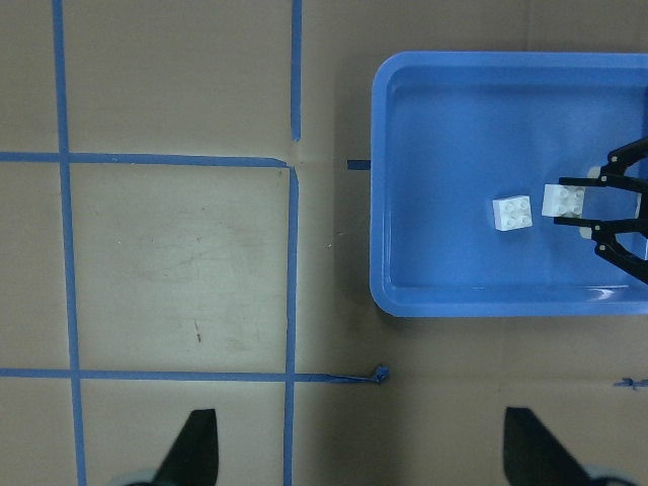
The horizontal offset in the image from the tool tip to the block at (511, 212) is 0.178m right.
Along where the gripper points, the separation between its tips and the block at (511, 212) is 0.339m.
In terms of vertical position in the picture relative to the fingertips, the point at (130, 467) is further down.
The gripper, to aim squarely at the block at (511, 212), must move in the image up.
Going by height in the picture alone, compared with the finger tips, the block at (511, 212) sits higher.
